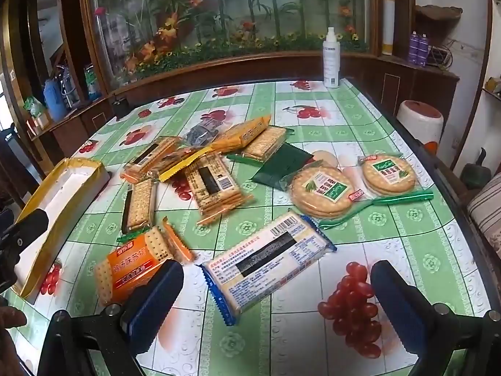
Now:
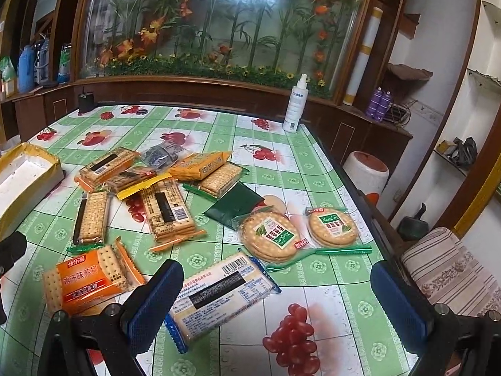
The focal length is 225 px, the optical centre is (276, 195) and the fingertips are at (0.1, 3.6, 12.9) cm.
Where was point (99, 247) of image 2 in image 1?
[146, 231]
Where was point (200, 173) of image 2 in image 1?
[240, 140]
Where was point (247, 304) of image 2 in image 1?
[299, 267]
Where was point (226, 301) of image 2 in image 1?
[275, 265]
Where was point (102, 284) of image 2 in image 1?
[150, 265]
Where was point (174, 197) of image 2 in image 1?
[218, 168]
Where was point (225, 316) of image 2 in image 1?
[275, 281]
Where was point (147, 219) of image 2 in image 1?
[193, 195]
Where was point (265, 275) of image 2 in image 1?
[318, 232]
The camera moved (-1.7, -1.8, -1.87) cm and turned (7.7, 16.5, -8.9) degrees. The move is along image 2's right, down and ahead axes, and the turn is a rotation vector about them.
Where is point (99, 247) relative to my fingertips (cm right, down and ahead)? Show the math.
In image 1: (146, 231)
Lens distortion: too large to triangulate
Depth: about 19.0 cm
Right of the camera: about -19.9 cm
Down from the camera: about 5.9 cm
Offset = (right, down, depth) - fingertips = (-19.9, 5.9, 19.0) - (0.1, 3.6, 12.9) = (-20.0, 2.3, 6.1) cm
Would the fingertips close on that exact spot? no
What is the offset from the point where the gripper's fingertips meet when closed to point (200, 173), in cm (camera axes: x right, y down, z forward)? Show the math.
In image 1: (240, 140)
Lens distortion: too large to triangulate
Depth: about 30.7 cm
Right of the camera: about -10.8 cm
Down from the camera: about -3.2 cm
Offset = (right, down, depth) - fingertips = (-10.8, -3.2, 30.7) - (0.1, 3.6, 12.9) = (-10.9, -6.8, 17.8) cm
Would the fingertips close on that exact spot? no
